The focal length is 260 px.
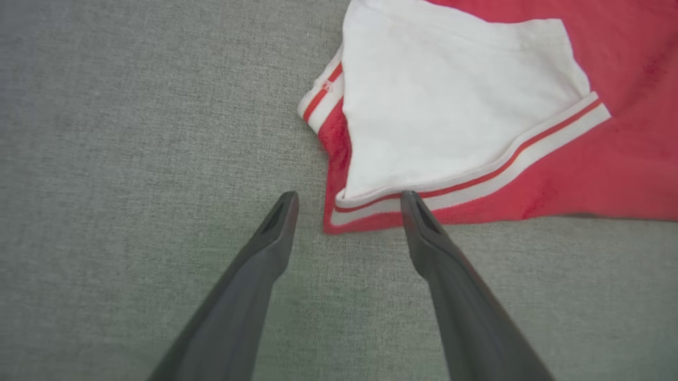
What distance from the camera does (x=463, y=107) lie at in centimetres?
13.7

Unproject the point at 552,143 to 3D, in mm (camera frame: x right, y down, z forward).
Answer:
(115, -20, 135)

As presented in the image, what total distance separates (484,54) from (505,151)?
2.27 inches

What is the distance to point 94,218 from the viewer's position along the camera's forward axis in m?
0.11

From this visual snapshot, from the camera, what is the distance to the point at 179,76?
0.12m

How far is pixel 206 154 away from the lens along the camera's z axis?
0.383 feet

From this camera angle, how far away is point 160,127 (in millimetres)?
116

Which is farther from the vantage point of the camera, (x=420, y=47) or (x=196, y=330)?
(x=420, y=47)

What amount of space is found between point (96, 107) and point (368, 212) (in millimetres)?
133

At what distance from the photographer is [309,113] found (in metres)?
0.12

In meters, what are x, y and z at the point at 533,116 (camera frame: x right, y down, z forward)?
(0.107, -0.036, 0.139)

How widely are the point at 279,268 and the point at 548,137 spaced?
0.492ft

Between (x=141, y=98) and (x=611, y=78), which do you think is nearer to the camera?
(x=141, y=98)

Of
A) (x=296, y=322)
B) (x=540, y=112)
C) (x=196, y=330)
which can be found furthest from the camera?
(x=540, y=112)

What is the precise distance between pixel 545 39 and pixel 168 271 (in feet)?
0.75

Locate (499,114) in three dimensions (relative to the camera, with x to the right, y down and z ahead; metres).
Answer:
(0.087, -0.036, 0.138)

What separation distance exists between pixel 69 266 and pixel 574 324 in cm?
24.5

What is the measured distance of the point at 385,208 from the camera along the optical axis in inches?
4.71

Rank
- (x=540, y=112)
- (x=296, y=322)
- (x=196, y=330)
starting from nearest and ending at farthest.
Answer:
(x=196, y=330), (x=296, y=322), (x=540, y=112)

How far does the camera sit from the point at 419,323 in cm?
12.0

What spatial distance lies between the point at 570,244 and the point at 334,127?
0.14 metres

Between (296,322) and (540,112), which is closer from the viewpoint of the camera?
(296,322)

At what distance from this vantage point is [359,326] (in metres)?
0.12
